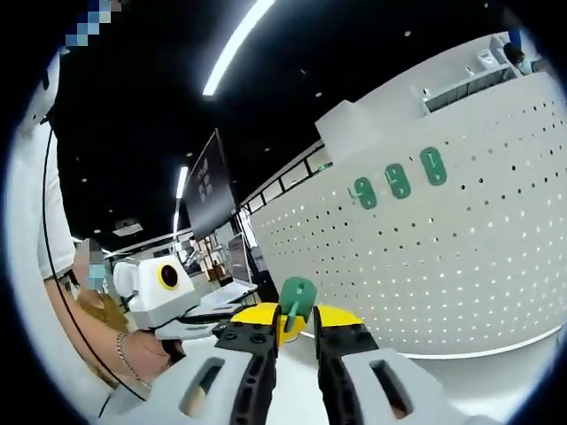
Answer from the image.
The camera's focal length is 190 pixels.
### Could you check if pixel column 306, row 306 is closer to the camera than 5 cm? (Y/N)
N

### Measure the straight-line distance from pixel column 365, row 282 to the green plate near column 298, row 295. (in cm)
21 cm

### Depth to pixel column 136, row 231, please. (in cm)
398 cm

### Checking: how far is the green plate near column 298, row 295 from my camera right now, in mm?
114 mm

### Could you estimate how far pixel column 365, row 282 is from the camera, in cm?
28 cm

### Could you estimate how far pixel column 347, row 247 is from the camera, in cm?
29 cm

